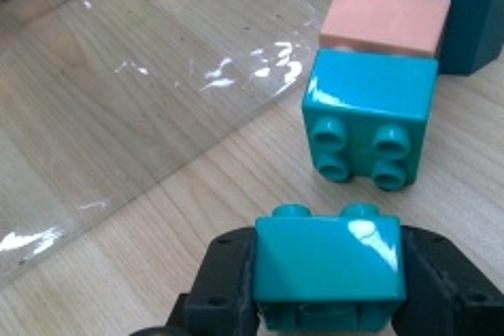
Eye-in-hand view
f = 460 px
which way should the pink block at pixel (385,20) move sideways to be horizontally centered in the image? one word please. Left
Is the teal brick at pixel (328,258) under 1 cm across? True or false? False
Which way, left or right, should the teal brick at pixel (328,258) be dragged across the image to reach the dark blue block at pixel (477,26)? Right
If someone dragged the teal brick at pixel (328,258) to the dark blue block at pixel (477,26), would that drag bring the object closer to the camera or farther from it? Farther
Which direction in the image, down or up, should the pink block at pixel (385,20) be moved toward the teal brick at pixel (328,258)? Down
